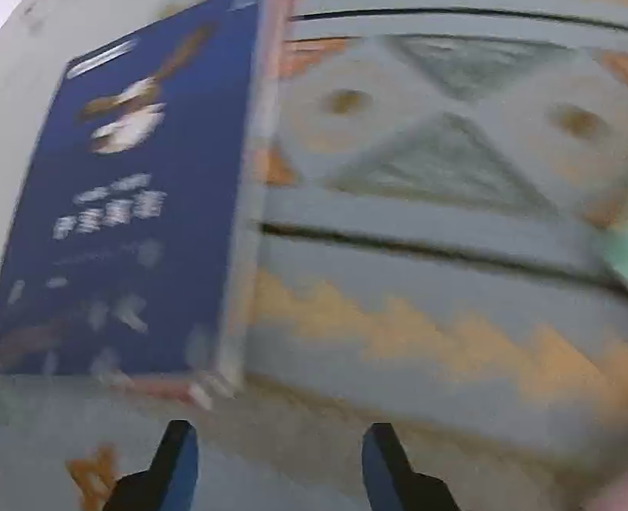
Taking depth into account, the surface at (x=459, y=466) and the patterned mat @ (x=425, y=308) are fifty-five millimetres apart.
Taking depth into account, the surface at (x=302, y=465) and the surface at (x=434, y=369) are fifty-seven millimetres apart.
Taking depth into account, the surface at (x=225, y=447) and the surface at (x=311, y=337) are fifty-four millimetres apart.
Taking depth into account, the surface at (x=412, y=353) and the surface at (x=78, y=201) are one hundred ninety-eight millimetres apart.
